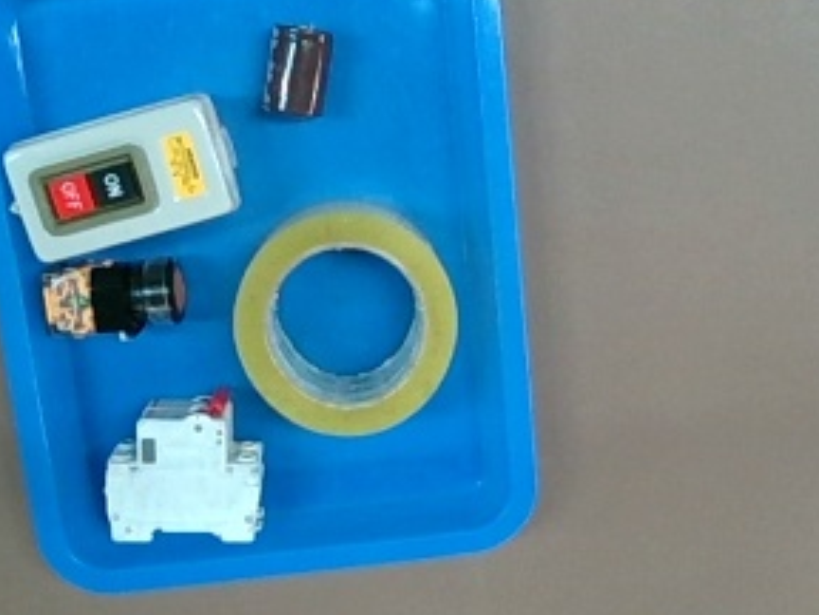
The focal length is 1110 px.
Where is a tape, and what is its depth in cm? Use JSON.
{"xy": [328, 402], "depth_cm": 55.2}
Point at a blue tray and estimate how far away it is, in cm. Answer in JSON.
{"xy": [81, 27], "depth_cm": 54.9}
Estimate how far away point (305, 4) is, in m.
0.553
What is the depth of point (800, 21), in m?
0.568
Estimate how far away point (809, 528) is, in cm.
62.9
